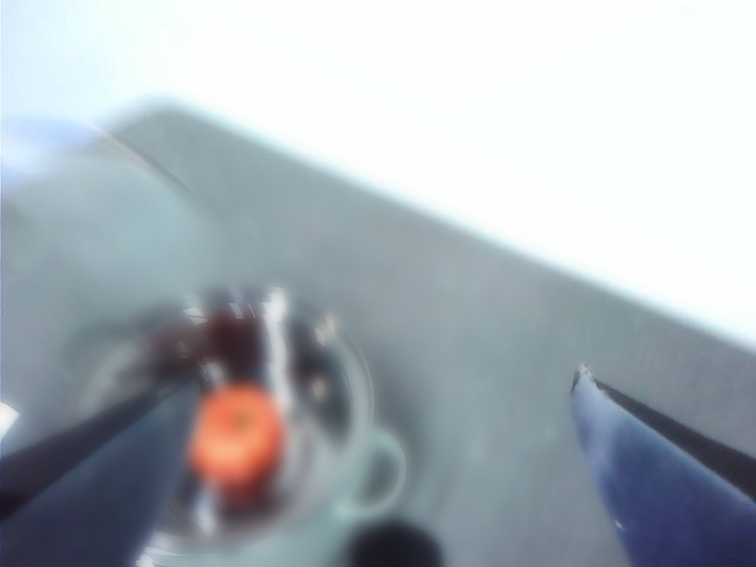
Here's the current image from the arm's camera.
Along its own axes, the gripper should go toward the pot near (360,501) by 0.02 metres left and 0.23 metres down.
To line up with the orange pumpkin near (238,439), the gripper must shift left.
